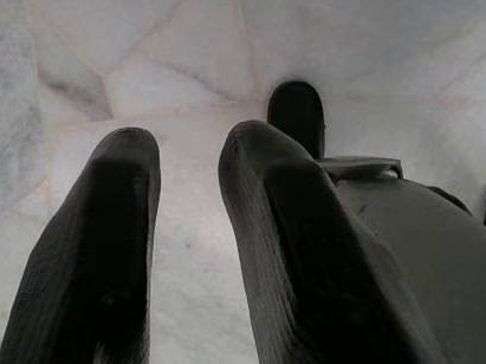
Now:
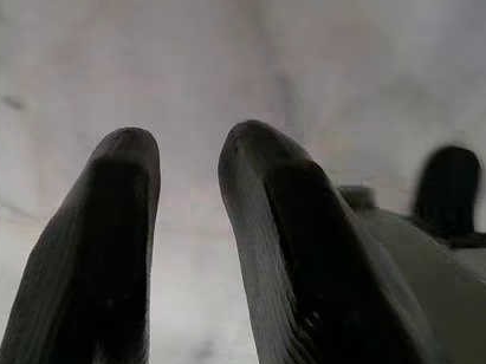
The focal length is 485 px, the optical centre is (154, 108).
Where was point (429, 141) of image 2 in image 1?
out of view
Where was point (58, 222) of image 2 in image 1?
on the gripper
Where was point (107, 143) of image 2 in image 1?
on the gripper
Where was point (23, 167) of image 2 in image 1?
[237, 48]
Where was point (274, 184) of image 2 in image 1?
on the gripper
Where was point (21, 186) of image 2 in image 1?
[237, 68]
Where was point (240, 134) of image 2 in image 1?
on the gripper
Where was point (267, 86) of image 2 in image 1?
out of view
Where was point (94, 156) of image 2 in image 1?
on the gripper
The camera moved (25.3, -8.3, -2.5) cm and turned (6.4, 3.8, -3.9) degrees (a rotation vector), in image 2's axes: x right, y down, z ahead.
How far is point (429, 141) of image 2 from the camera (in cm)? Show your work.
Same point in image 1: out of view, so can't triangulate
Depth by eye ≈ 63.0 cm
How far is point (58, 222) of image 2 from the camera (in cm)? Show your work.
Same point in image 1: it moves with the camera, so can't triangulate
Depth by eye ≈ 7.1 cm
